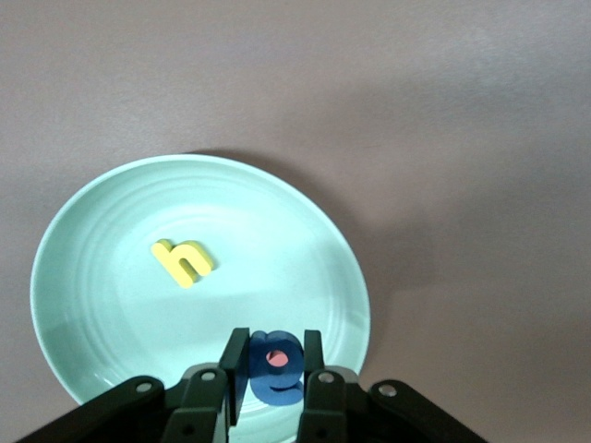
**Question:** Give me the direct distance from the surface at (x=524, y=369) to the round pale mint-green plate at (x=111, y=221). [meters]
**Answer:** 0.287 m

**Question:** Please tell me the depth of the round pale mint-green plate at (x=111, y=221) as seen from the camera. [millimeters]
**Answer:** 214 mm

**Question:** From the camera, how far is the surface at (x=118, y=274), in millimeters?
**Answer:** 227 mm

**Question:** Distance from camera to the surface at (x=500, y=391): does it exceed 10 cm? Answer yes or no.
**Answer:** yes

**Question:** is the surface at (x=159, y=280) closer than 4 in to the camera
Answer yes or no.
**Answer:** no

